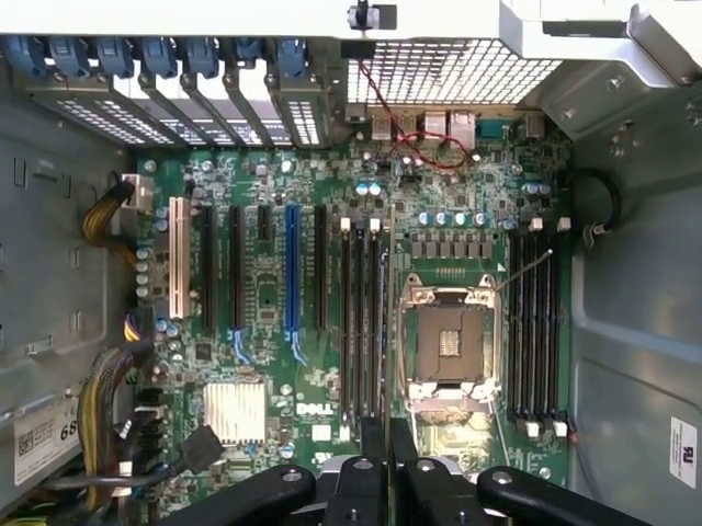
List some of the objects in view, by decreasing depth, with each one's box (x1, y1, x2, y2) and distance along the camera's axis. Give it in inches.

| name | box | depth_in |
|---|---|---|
| metal CPU socket | [415, 305, 485, 384] | 12.7 |
| green motherboard | [136, 121, 570, 515] | 12.3 |
| black cable connector | [43, 426, 224, 491] | 10.7 |
| black yellow cable bundle | [82, 181, 137, 267] | 9.8 |
| black yellow cable bundle | [46, 339, 154, 526] | 9.5 |

